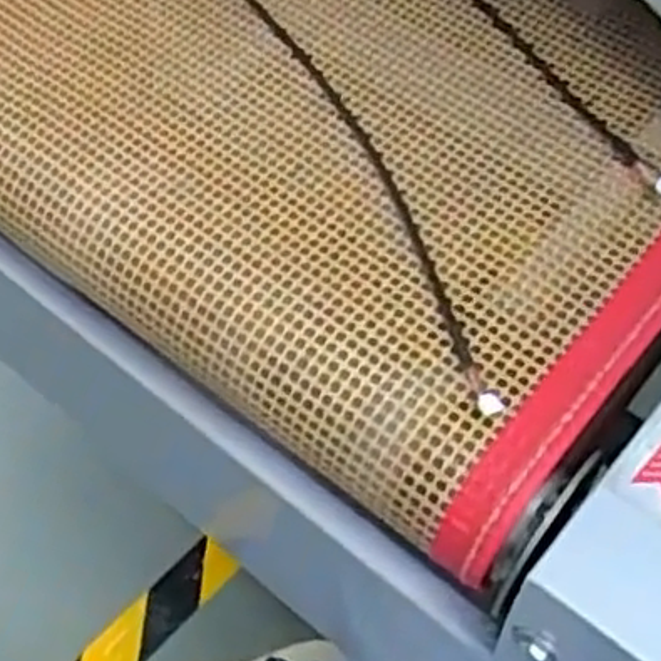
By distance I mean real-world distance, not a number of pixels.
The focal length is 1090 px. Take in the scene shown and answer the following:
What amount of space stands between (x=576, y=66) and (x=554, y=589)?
0.256m

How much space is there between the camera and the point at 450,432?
37.4cm

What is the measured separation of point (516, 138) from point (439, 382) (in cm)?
12.7

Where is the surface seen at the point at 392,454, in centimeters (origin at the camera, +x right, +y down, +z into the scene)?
(2.1, 4.2, 37.7)

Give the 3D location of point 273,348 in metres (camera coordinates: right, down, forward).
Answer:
(-0.021, 0.007, 0.395)

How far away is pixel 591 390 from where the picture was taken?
381 mm

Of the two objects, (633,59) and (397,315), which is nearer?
(397,315)

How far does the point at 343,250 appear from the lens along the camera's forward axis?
41.9 centimetres

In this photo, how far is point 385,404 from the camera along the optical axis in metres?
0.381

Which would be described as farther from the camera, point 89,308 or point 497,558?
point 89,308

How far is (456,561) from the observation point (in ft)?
1.223

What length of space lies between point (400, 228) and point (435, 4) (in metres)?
0.138

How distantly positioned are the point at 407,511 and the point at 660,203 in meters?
0.161

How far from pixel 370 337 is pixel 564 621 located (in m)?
0.117

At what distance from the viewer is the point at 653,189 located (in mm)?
434

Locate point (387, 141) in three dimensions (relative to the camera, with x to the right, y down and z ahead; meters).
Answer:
(0.024, -0.079, 0.454)

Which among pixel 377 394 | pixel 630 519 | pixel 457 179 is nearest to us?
pixel 630 519

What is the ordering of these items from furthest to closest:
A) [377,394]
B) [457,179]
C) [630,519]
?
[457,179] > [377,394] > [630,519]

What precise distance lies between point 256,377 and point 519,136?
15.3 centimetres

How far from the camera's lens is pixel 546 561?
33.3cm

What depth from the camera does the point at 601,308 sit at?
1.326ft

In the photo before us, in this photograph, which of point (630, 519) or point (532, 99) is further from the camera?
point (532, 99)

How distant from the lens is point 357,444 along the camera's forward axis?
0.383 meters
